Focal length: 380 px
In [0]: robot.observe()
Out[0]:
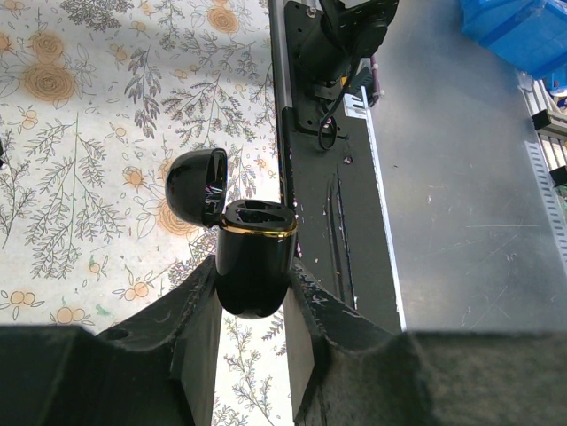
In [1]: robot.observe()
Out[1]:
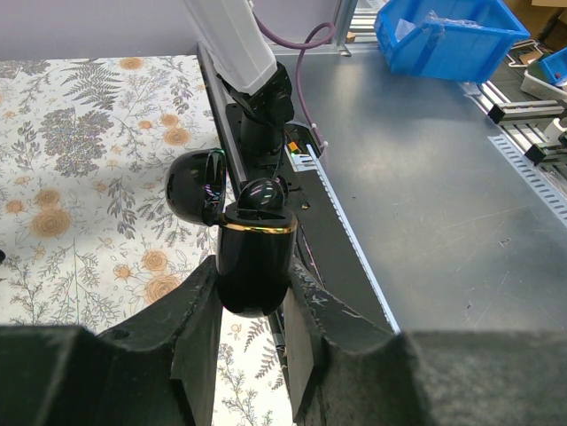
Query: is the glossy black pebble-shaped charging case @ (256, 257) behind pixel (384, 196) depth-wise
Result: no
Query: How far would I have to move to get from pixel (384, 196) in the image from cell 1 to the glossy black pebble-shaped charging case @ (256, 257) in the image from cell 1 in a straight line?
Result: I get 0.493 m.
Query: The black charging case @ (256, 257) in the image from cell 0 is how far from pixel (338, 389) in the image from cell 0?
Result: 0.055 m
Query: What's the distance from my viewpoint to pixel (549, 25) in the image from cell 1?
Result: 2.778 m or so.
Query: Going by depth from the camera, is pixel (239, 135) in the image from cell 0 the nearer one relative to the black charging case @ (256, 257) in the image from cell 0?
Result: no
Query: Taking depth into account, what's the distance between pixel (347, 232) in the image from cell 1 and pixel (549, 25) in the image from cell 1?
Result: My estimate is 3.164 m.
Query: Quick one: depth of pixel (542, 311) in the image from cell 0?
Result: That's 0.548 m.
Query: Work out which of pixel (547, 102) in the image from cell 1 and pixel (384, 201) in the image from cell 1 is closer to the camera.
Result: Pretty sure it's pixel (384, 201) in the image from cell 1.
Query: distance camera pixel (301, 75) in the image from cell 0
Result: 0.472 m or so.
